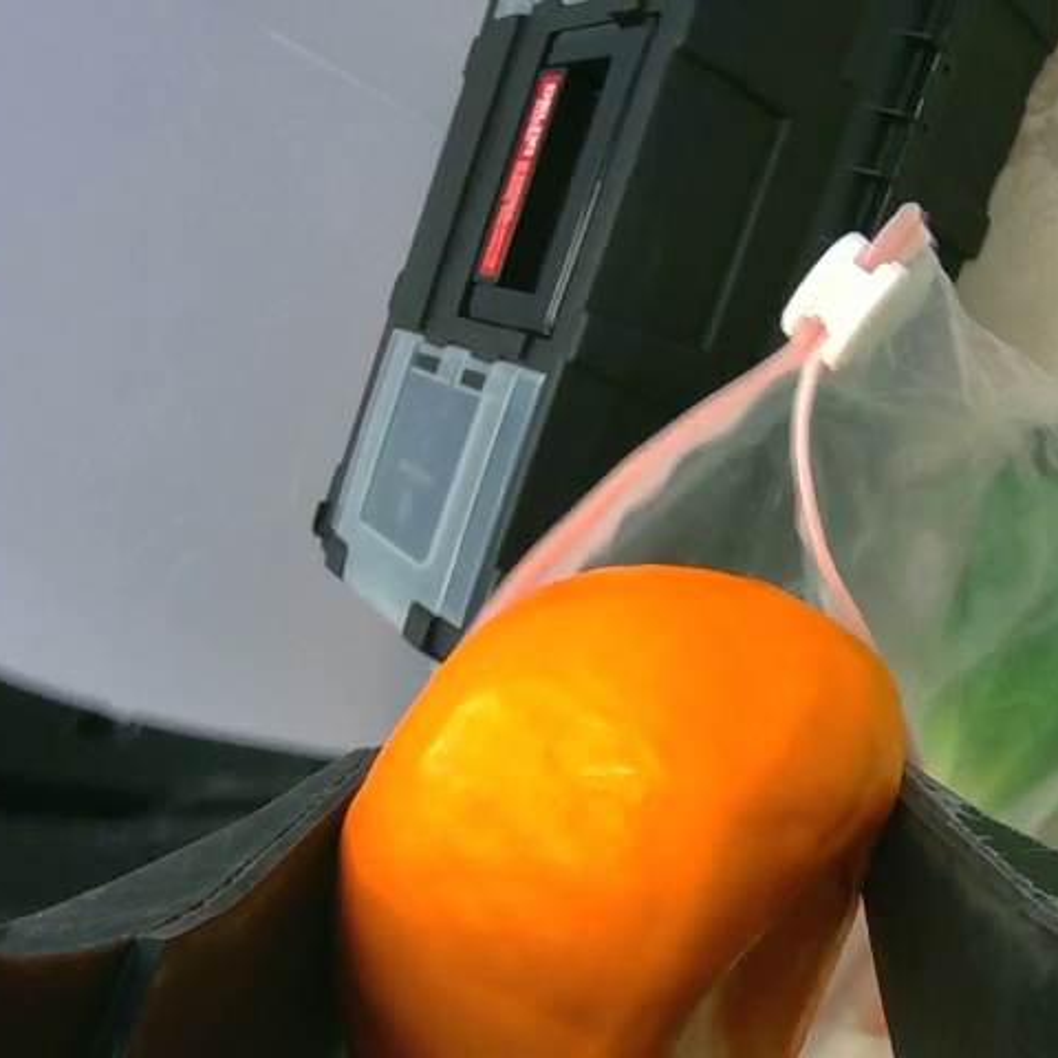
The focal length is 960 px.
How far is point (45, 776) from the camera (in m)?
0.149
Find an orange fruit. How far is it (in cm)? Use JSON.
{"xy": [627, 794], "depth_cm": 9.7}
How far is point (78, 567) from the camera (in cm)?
63.3
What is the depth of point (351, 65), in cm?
79.3
